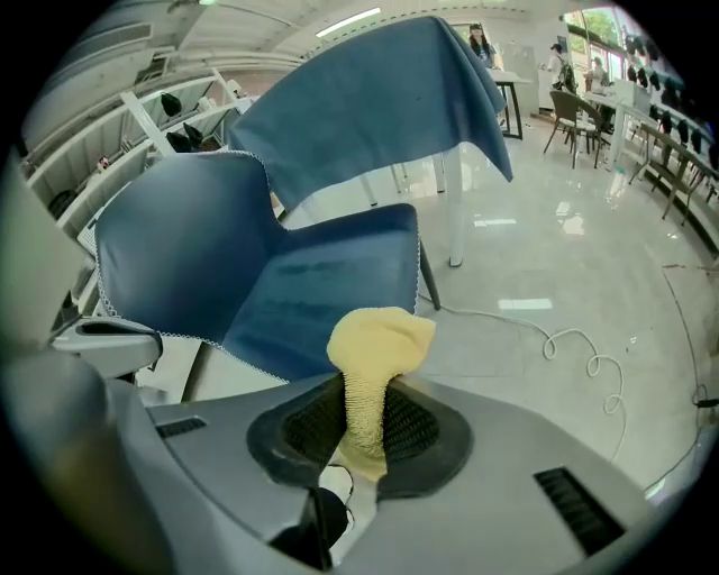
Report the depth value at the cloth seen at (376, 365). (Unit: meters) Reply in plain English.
The cloth seen at (376, 365) is at a depth of 0.093 meters.
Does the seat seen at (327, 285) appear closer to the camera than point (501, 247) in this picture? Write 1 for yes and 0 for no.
1
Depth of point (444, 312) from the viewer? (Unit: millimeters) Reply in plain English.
The depth of point (444, 312) is 589 millimeters.
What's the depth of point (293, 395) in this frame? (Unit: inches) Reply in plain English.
Seen from the camera, point (293, 395) lies at a depth of 2.6 inches.
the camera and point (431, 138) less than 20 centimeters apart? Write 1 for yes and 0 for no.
0
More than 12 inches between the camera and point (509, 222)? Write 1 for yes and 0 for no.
1
